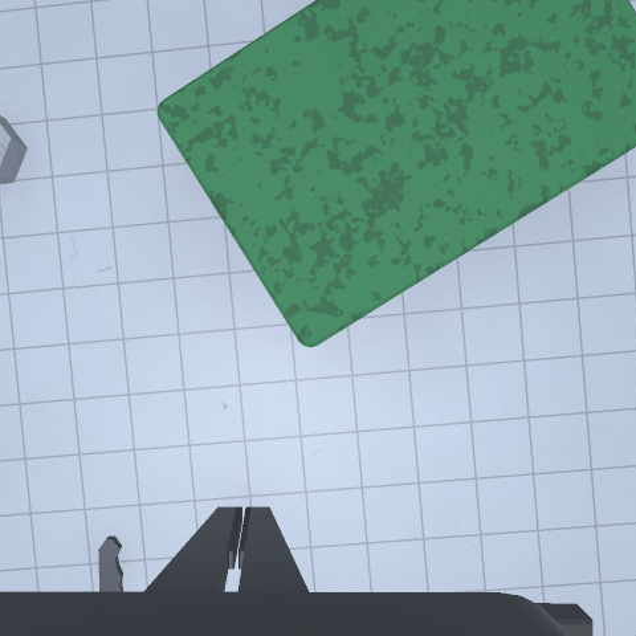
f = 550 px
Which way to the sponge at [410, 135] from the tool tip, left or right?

right

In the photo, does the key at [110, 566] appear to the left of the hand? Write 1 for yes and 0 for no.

1

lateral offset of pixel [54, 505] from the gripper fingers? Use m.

left by 0.058 metres

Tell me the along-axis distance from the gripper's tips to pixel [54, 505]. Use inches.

approximately 0.2 inches

